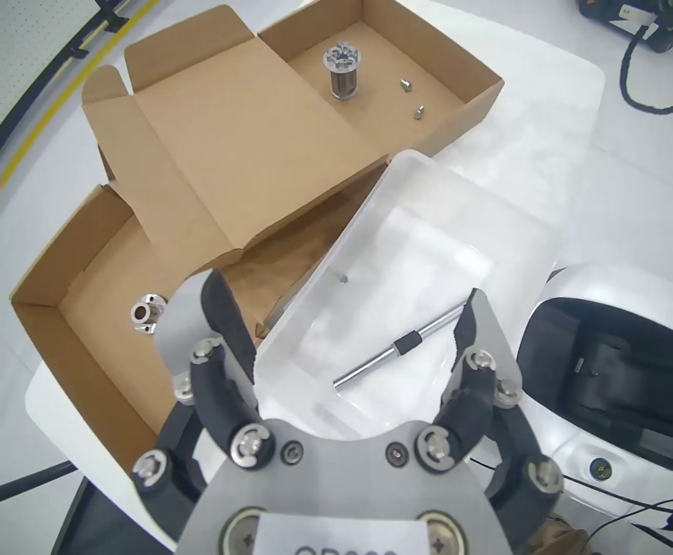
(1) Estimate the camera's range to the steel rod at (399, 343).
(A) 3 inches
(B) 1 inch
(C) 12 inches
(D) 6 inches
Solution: (C) 12 inches
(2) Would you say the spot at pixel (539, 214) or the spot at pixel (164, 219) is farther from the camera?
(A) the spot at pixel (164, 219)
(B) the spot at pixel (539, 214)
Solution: (B) the spot at pixel (539, 214)
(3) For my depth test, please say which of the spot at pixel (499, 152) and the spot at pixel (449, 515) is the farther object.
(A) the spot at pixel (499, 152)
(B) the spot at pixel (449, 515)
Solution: (A) the spot at pixel (499, 152)
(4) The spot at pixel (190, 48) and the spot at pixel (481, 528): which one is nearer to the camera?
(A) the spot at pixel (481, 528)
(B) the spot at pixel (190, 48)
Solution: (A) the spot at pixel (481, 528)
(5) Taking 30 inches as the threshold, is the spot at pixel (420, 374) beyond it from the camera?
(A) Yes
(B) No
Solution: (B) No
